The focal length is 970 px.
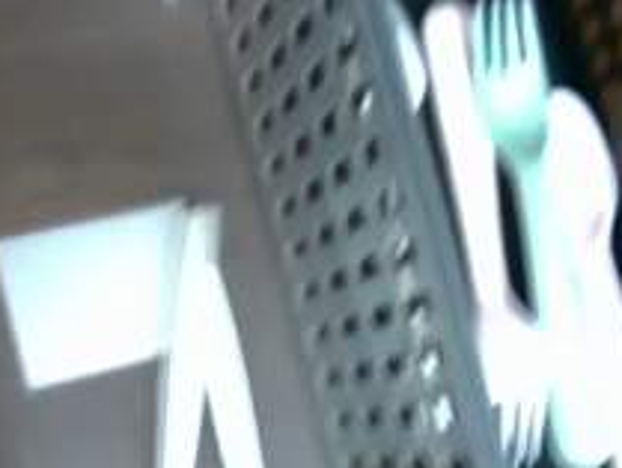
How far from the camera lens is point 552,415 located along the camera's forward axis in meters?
0.319

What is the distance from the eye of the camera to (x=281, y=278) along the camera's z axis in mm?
310

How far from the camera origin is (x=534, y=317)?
0.318 meters

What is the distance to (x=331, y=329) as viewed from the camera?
28.9cm

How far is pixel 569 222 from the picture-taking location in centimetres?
32.8

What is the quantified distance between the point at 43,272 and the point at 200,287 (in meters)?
0.048

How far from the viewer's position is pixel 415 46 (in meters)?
0.323

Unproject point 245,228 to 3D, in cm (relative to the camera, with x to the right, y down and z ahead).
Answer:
(-2.1, -0.2, 31.1)

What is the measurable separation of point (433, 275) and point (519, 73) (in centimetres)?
12.2

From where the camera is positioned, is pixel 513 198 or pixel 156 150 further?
pixel 513 198

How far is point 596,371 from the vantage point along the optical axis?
0.324 meters

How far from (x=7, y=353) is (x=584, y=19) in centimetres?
22.4

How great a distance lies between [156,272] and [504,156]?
121 mm

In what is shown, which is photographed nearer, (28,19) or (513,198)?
(28,19)

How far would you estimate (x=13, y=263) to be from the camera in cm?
28.4

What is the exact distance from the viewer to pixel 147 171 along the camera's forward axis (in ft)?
0.997

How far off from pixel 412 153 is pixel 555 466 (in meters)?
0.144

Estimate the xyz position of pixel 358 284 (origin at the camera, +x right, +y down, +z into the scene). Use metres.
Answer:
(0.013, 0.014, 0.269)

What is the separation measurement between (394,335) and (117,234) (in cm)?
9.4

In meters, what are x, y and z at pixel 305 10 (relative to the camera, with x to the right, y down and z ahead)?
(-0.002, -0.060, 0.266)
